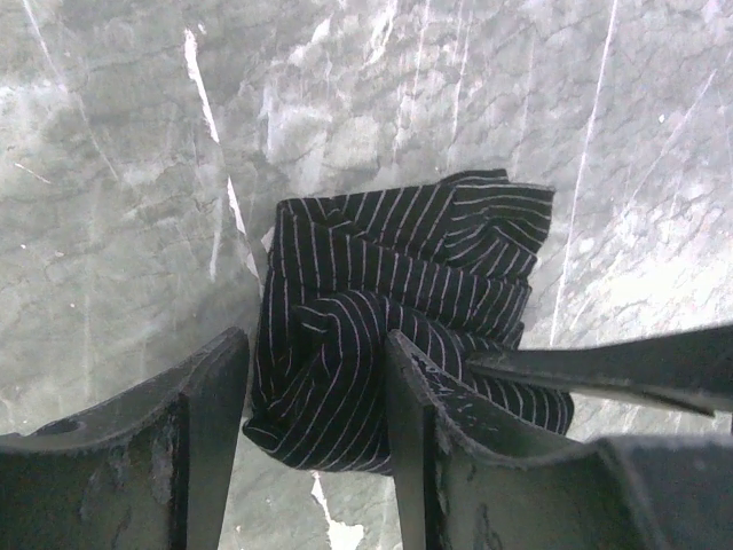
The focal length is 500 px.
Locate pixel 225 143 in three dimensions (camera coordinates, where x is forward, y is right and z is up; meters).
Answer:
(0.144, -0.042, 0.039)

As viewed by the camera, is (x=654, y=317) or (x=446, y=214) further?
(x=654, y=317)

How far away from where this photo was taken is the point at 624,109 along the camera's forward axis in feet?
0.756

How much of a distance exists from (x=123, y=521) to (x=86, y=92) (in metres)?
0.109

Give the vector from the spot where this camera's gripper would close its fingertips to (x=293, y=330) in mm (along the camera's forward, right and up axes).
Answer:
(9, -7, 1)

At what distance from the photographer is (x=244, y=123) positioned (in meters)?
0.145

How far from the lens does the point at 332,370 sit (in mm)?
155

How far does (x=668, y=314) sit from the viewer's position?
0.280m

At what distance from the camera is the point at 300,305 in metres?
0.157

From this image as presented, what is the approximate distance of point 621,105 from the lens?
22.9 centimetres

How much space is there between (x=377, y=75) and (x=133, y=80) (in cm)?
7.7

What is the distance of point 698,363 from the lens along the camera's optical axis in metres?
0.111

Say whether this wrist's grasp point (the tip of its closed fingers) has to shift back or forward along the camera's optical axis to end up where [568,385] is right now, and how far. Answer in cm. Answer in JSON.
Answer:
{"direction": "back", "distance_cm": 2.0}

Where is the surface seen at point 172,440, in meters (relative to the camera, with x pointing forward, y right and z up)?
(0.080, -0.032, -0.028)

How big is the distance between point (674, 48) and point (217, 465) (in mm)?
266

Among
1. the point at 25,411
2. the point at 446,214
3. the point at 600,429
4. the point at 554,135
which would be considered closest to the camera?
the point at 25,411

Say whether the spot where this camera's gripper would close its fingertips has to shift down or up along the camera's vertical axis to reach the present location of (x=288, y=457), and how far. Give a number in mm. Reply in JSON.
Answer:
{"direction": "down", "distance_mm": 39}

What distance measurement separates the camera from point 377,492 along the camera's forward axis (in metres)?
0.198

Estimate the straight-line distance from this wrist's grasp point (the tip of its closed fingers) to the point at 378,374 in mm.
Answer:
26

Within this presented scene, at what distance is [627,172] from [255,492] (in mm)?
215

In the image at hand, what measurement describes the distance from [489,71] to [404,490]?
5.99 inches

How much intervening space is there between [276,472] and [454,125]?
0.141m

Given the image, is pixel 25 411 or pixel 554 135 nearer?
pixel 25 411

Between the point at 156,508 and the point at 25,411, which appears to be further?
the point at 25,411

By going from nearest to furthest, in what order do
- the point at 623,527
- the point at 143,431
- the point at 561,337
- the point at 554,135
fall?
the point at 623,527
the point at 143,431
the point at 554,135
the point at 561,337

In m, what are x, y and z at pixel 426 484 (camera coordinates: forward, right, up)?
(0.082, 0.010, -0.035)

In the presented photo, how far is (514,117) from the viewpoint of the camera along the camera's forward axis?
0.651 ft
